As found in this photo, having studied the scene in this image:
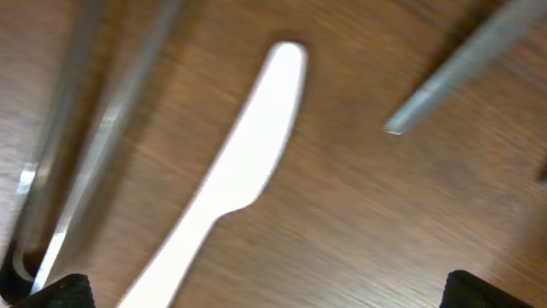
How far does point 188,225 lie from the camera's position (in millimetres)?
170

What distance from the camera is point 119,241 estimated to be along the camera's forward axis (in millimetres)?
174

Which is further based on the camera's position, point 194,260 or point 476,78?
point 194,260

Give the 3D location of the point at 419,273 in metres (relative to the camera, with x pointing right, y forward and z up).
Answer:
(0.070, 0.176, -0.057)

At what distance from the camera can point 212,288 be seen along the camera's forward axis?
17.9 centimetres

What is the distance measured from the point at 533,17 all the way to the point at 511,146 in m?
0.05

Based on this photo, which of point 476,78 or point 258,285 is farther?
point 258,285

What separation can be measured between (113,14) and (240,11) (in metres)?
0.05

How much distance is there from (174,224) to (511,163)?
0.506 ft

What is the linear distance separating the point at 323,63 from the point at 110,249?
0.429 feet

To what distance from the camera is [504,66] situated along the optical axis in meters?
0.15

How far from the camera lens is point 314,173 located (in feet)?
0.54

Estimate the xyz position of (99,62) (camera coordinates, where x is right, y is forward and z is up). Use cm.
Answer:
(-7.3, 15.5, 3.9)

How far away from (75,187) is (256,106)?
9.1 centimetres

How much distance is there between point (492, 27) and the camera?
5.94 inches

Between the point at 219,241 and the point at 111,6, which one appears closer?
the point at 111,6

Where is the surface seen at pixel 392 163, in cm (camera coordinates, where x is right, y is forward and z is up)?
(5.2, 16.4, -0.4)

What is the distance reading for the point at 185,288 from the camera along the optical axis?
179 millimetres

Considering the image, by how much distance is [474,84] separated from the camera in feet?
0.51

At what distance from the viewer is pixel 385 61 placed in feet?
0.51

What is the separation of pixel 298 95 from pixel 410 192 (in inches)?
2.63
